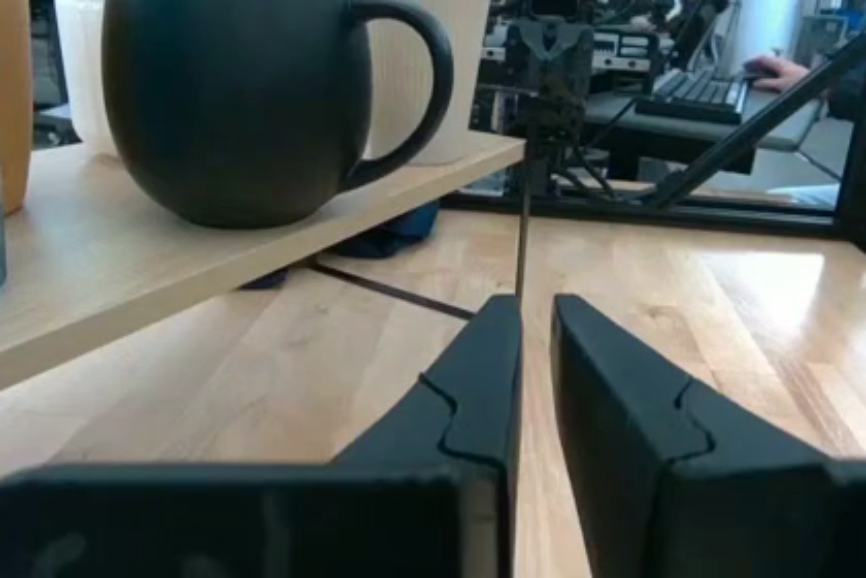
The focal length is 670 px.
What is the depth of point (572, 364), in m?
0.089
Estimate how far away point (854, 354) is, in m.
0.508
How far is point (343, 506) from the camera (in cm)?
3.6
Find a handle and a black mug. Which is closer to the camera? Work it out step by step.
Handle: at (372, 7), depth ≈ 25.4 cm
Black mug: at (238, 13), depth ≈ 22.4 cm
Depths: 22.4 < 25.4
Closer to the camera: black mug
